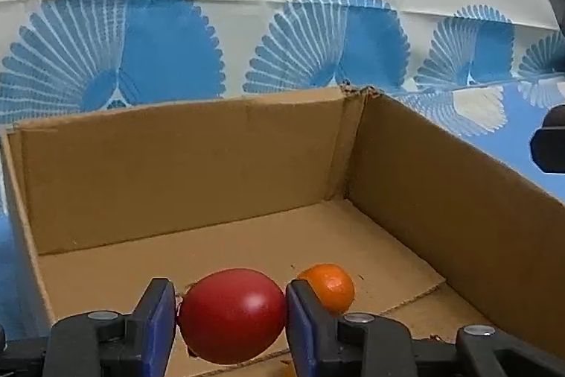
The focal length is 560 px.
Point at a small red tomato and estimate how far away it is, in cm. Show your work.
Location: (234, 314)
Edges: (186, 343), (279, 287)
Size in the image = √((279 - 186)² + (343 - 287)²) = 109 px
Real size ≈ 3.0 cm
Distance = focal length · real size / size in the image = 560 · 3.0 / 109 = 15.4 cm
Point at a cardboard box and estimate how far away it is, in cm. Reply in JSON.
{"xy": [444, 240], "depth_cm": 38.1}
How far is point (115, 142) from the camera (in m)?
0.358
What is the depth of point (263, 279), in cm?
15.2
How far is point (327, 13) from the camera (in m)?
0.706
